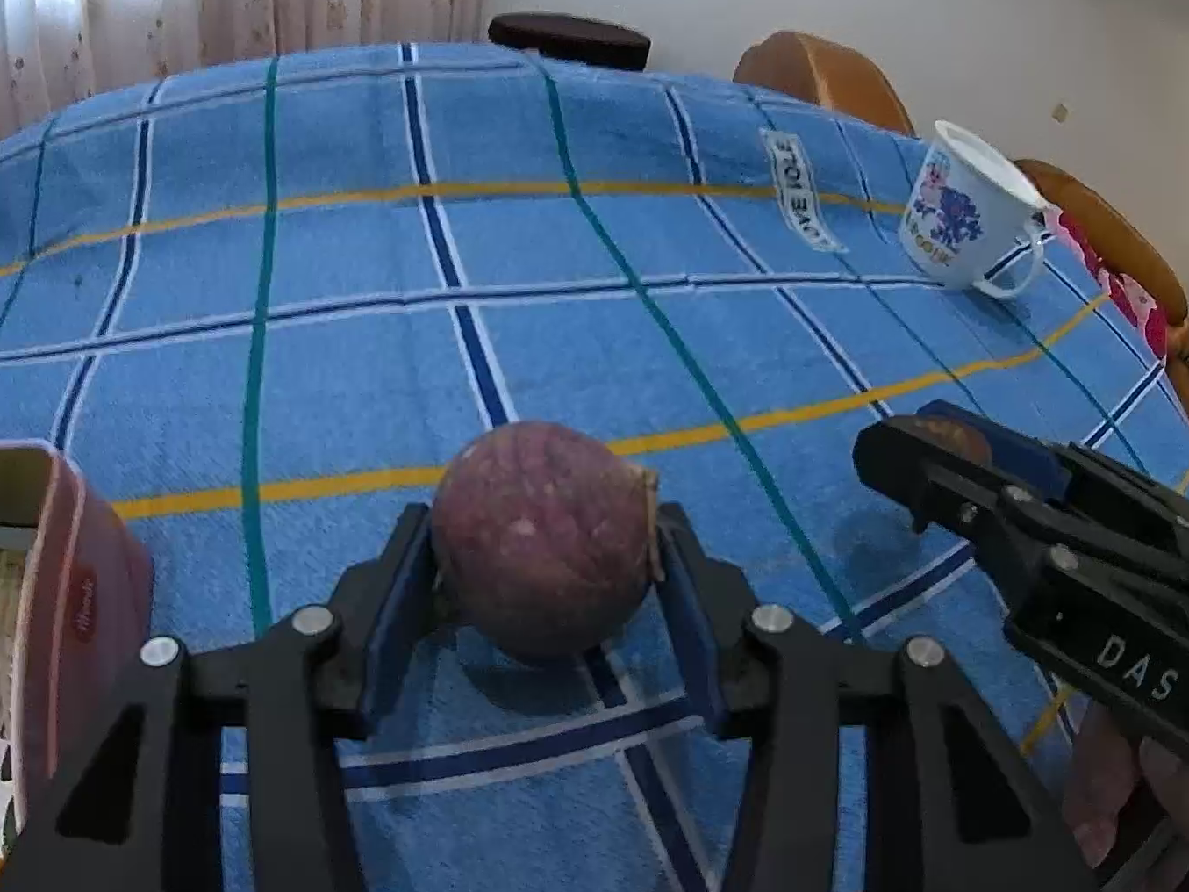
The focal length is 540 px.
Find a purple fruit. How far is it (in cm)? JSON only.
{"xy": [544, 541], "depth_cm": 9.1}
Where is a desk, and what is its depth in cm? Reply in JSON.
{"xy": [469, 273], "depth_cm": 21.6}
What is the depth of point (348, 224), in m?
0.23
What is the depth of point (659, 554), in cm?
10.1
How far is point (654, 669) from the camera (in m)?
0.12
